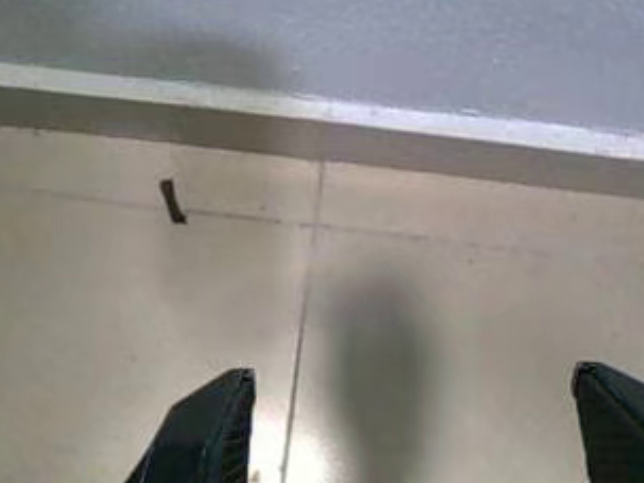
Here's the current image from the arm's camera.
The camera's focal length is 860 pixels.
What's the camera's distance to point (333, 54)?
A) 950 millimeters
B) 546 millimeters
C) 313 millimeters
B
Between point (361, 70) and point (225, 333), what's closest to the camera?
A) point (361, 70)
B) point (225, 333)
A
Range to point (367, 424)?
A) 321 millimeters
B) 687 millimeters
B
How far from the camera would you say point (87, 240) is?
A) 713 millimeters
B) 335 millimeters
A
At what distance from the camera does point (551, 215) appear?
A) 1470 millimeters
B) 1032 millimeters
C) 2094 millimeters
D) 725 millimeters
D
